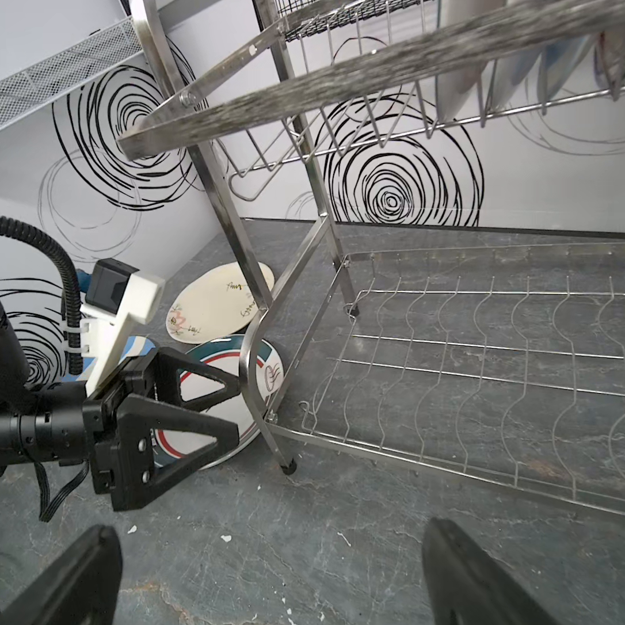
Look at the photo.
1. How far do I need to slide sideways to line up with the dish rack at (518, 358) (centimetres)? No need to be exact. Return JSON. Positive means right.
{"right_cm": 27}
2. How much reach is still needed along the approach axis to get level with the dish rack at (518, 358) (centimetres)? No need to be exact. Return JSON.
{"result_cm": 28}
